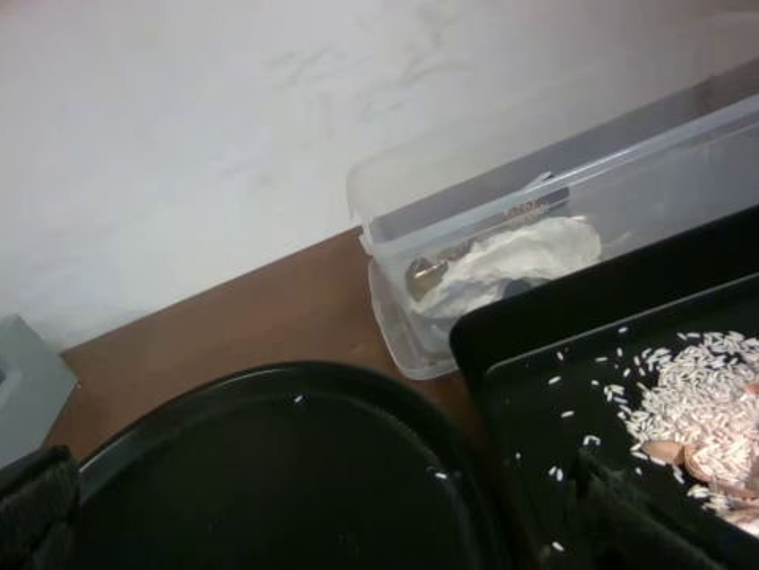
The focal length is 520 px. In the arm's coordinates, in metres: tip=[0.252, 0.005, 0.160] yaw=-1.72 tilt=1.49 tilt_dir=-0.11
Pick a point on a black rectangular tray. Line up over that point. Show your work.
Black rectangular tray: at (690, 285)
Spot straight below the gripper: below the image
Gap right in the image ~ 0.174 m
Gap up in the image ~ 0.209 m
Image right, in the arm's axes = (cos(yaw), sin(yaw)) = (cos(-1.72), sin(-1.72)) = (-0.149, -0.989)
Image up, in the arm's axes = (-sin(yaw), cos(yaw)) = (0.989, -0.149)
Move = gap right * image right + gap up * image up = 0.174 * (-0.149, -0.989) + 0.209 * (0.989, -0.149) = (0.181, -0.203) m
Goal = tip + move = (0.252, 0.005) + (0.181, -0.203) = (0.433, -0.198) m
Distance to move = sqrt(0.181**2 + (-0.203)**2) = 0.272 m
Lined up before moving (within 0.02 m)? 0.272 >= 0.02, so no
